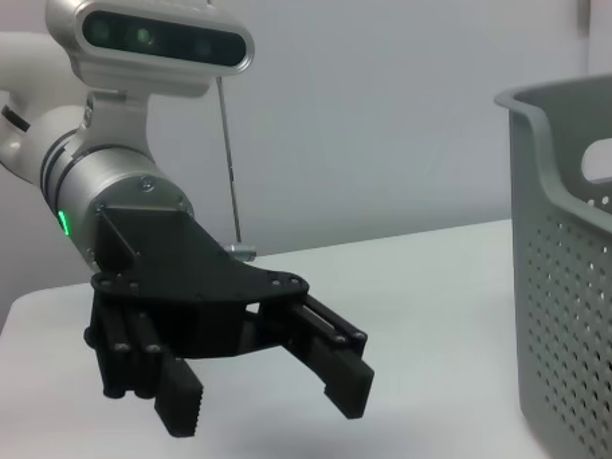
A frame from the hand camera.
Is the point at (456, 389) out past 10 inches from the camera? yes
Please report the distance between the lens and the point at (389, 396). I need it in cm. 51.2 centimeters
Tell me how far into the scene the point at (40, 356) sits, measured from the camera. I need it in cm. 61.8 centimeters
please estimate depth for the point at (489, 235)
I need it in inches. 30.7 inches
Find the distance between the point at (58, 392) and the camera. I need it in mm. 561 millimeters
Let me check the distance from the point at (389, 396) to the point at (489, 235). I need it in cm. 31.1 centimeters
